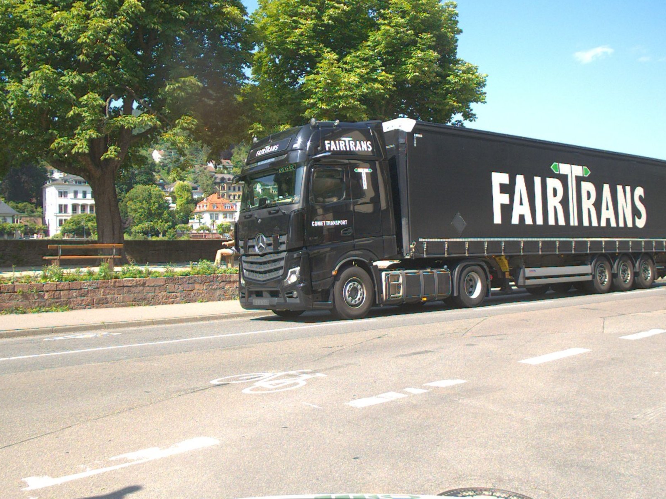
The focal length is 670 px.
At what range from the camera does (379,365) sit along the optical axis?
8.32 metres

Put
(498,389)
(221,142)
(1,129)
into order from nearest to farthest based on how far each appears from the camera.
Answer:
1. (498,389)
2. (1,129)
3. (221,142)

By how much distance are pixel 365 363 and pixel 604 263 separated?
13.4m

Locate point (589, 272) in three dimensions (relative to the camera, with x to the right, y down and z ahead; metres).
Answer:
(7.46, 0.64, 19.55)

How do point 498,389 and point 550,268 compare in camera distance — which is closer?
point 498,389

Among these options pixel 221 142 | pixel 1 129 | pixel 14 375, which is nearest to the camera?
pixel 14 375

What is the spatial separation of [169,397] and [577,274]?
14584mm

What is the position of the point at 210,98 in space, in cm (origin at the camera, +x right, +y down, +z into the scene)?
(-457, -538, 2500)

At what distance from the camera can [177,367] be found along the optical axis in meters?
8.19

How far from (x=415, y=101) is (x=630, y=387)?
26.2m

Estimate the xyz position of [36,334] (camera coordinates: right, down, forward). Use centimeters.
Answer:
(-553, 151, 1254)

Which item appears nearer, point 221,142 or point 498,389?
point 498,389

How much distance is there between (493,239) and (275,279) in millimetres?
5719

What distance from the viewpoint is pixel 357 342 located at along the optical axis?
10.1m

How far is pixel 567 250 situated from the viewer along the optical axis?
18252mm

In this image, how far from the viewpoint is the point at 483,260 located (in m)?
16.2

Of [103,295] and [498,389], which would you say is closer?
[498,389]

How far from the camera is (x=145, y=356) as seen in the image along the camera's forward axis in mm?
9064

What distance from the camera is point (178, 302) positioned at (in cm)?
1750

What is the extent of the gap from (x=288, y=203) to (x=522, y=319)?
4.95 meters

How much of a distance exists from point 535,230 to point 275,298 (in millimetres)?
7667

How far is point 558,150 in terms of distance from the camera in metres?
18.1

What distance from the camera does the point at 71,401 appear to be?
21.8 ft
